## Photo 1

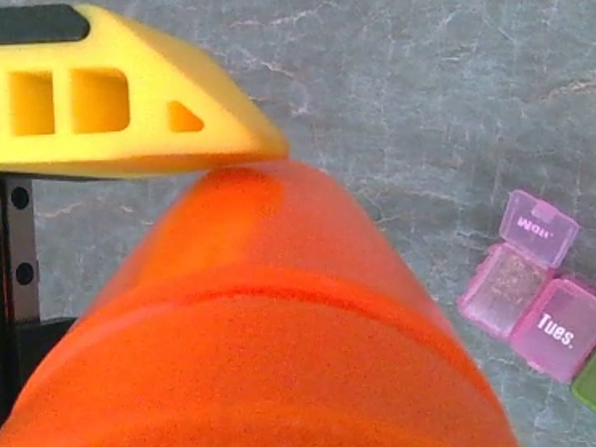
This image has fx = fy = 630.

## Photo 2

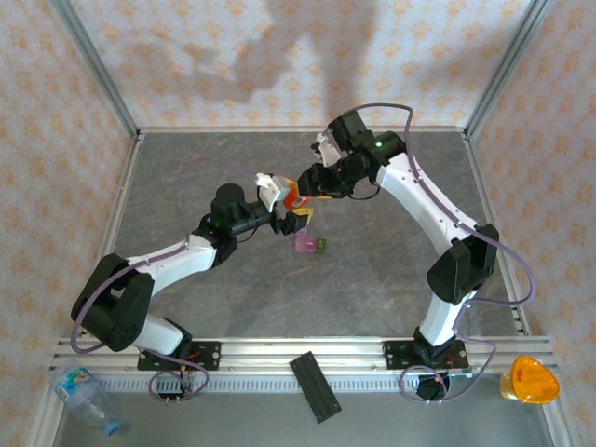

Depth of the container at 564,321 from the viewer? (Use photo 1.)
About 262 mm.
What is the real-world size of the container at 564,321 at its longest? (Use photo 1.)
I'd guess 41 mm.
